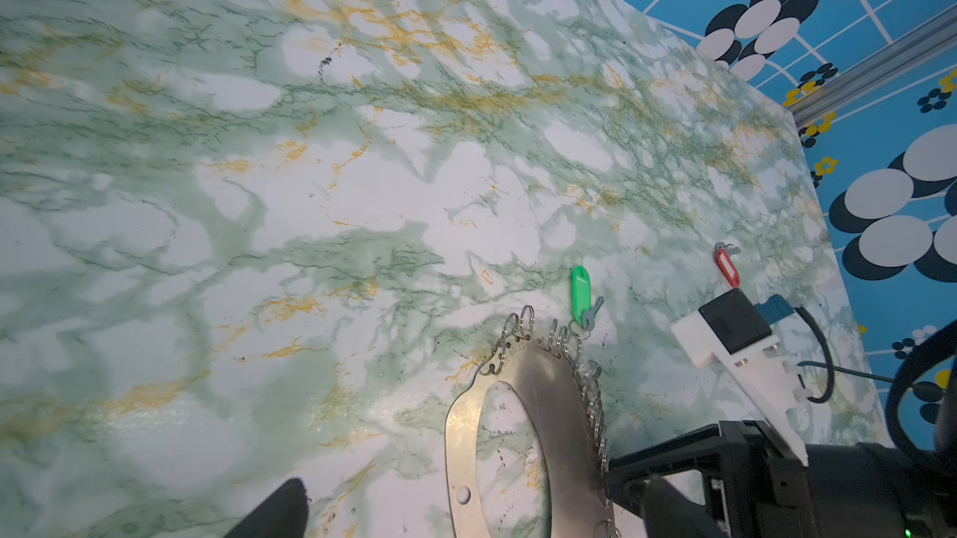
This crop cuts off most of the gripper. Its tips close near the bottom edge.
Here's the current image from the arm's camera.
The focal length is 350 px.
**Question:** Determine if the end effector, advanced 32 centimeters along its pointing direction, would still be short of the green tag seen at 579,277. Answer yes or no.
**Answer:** No.

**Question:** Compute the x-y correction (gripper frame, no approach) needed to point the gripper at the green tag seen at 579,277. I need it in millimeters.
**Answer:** Move the gripper 92 millimeters right and 34 millimeters down.

